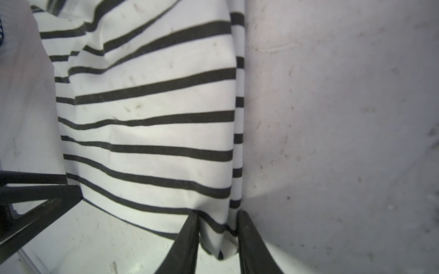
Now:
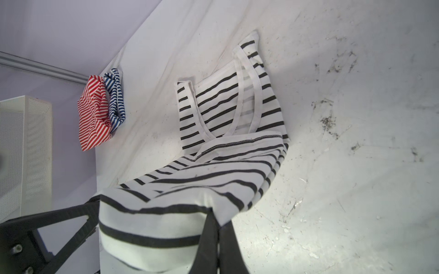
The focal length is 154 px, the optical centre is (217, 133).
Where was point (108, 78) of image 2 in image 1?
out of view
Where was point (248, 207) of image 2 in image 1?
moved
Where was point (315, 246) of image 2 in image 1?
out of view
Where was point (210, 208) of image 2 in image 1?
moved
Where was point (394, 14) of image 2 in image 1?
out of view
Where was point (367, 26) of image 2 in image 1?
out of view
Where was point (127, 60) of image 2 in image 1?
out of view
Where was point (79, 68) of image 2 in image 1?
out of view
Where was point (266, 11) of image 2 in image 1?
out of view
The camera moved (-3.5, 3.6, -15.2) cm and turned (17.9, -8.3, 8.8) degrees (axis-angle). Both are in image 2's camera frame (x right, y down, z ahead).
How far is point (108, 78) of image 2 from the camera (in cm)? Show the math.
Same point in image 1: out of view, so can't triangulate
Depth by eye ≈ 48.0 cm
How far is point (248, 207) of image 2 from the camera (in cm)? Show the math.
Same point in image 1: it moved, so can't triangulate
Depth by eye ≈ 9.8 cm
